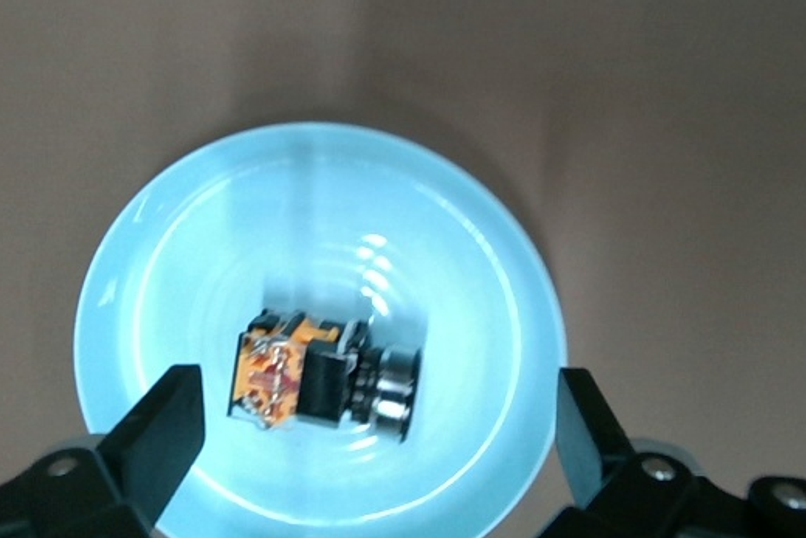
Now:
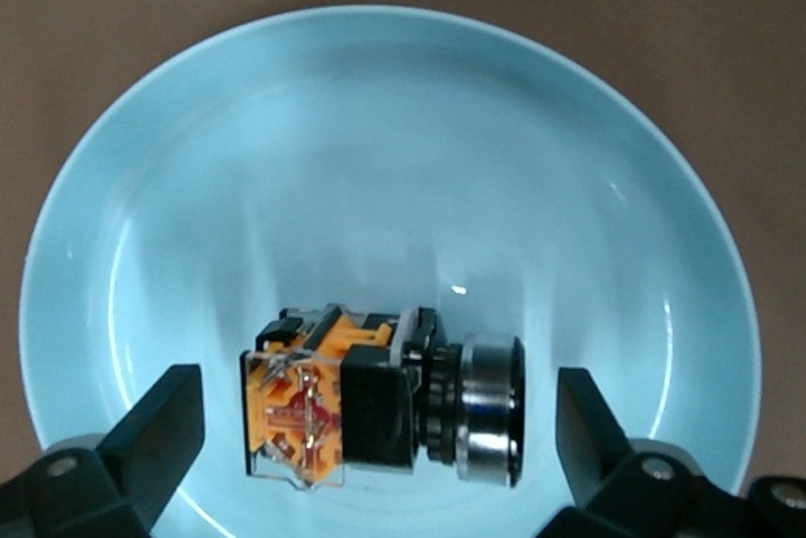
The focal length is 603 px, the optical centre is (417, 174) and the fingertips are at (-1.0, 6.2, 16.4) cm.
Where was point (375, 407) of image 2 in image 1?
[323, 380]
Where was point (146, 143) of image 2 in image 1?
[172, 206]
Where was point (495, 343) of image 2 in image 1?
[404, 350]
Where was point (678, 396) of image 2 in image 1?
[520, 383]
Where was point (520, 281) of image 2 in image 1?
[426, 313]
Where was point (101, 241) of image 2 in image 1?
[135, 270]
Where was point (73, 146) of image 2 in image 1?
[119, 212]
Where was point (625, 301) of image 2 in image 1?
[493, 332]
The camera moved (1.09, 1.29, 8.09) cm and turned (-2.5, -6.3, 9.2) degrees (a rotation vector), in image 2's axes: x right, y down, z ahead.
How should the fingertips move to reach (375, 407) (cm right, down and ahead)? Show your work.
In image 1: (323, 380)
Lens distortion: small
Corrected for the turn = (323, 380) rotated by (2.5, 6.3, -9.2) degrees = (422, 356)
Disparity in y = 356 - 407 = -51 px
Pixels from centre = 356 - 174 = 182 px
Depth = (focal length × move down - pixels from centre × move ahead) / disparity = (603 × 1.29 - 182 × 8.09) / (-51) = (777.87 - 1472.38) / (-51) = -694.51 / (-51) = 13.6 cm
Right of the camera = (x - centre x) × depth / focal length = (375 - 417) × 13.6 / 603 = -0.9 cm
Down from the camera = (y - centre y) × depth / focal length = (407 - 174) × 13.6 / 603 = 5.3 cm
Offset = (right, down, depth) - fingertips = (-0.9, 5.3, 13.6) - (-1.0, 6.2, 16.4) = (0.1, -0.9, -2.8) cm
Between the fingers? maybe
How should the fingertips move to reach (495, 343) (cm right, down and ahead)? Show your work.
In image 1: (404, 350)
Lens distortion: small
Corrected for the turn = (404, 350) rotated by (2.5, 6.3, -9.2) degrees = (496, 317)
Disparity in y = 317 - 343 = -26 px
Pixels from centre = 317 - 174 = 143 px
Depth = (focal length × move down - pixels from centre × move ahead) / disparity = (603 × 1.29 - 143 × 8.09) / (-26) = (777.87 - 1156.87) / (-26) = -379 / (-26) = 14.6 cm
Right of the camera = (x - centre x) × depth / focal length = (495 - 417) × 14.6 / 603 = 1.9 cm
Down from the camera = (y - centre y) × depth / focal length = (343 - 174) × 14.6 / 603 = 4.1 cm
Offset = (right, down, depth) - fingertips = (1.9, 4.1, 14.6) - (-1.0, 6.2, 16.4) = (2.9, -2.1, -1.8) cm
Between the fingers? no
